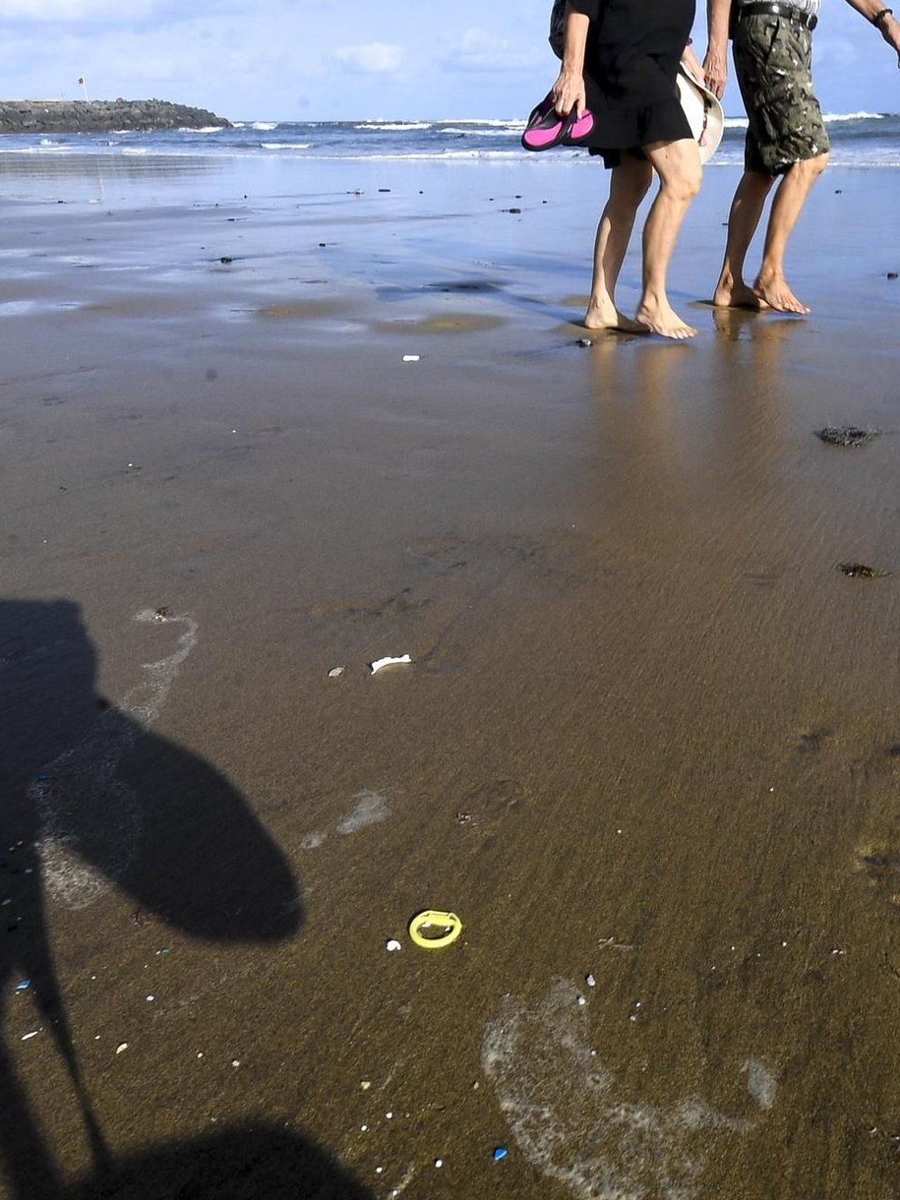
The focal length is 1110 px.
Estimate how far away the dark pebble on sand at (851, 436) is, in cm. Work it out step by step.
Edge pixels: (816, 437), (877, 436)
Actual size ≈ 17.2 cm
Size in the image = √((877 - 816)² + (437 - 436)²) = 61 px
Distance = focal length · actual size / size in the image = 1110 · 17.2 / 61 = 313.0 cm
